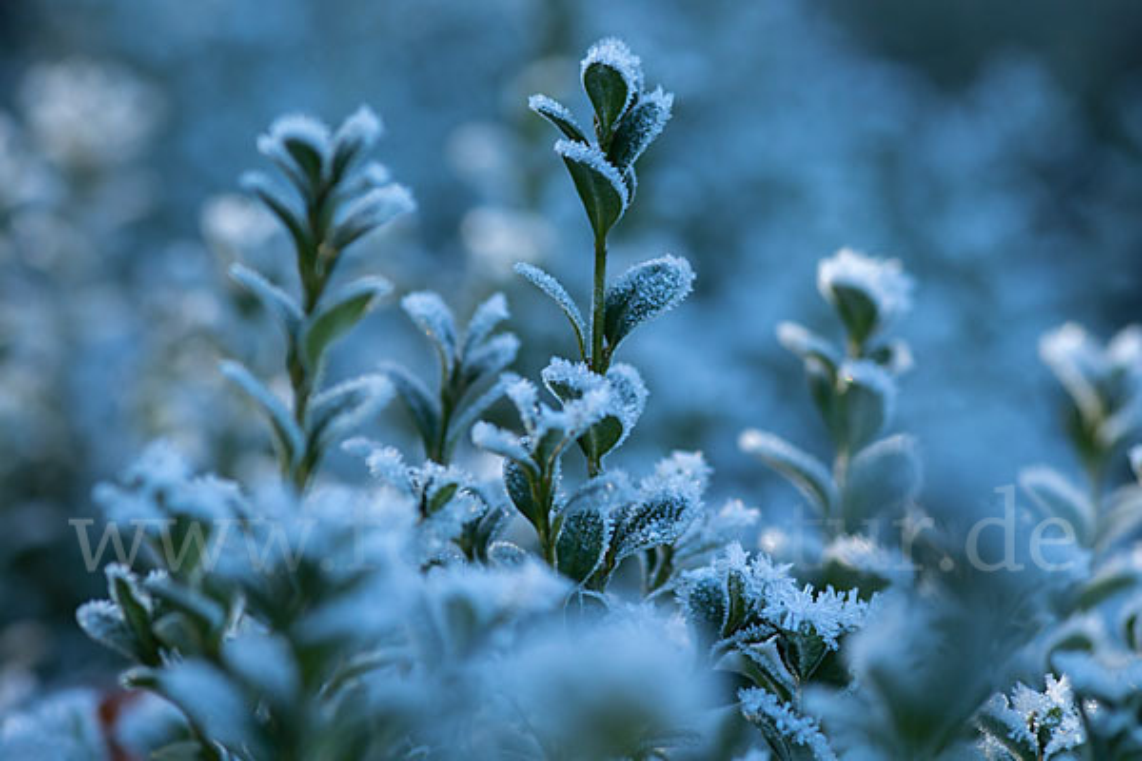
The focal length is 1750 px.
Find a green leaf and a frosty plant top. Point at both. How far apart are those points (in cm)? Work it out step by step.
Green leaf: at (269, 408), depth ≈ 28.2 cm
Frosty plant top: at (318, 248), depth ≈ 29.5 cm
Difference across the image ≈ 2.7 cm
Depth difference = 29.5 − 28.2 = 1.3 cm
Total distance = √(difference across the image² + depth difference²) = √(2.7² + 1.3²) = 3.0 cm
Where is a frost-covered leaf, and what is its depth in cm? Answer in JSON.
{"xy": [204, 701], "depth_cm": 22.6}
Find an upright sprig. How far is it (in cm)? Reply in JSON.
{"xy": [598, 381], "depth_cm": 26.5}
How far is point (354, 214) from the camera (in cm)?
29.2
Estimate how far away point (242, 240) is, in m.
0.43
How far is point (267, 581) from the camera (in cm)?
23.8
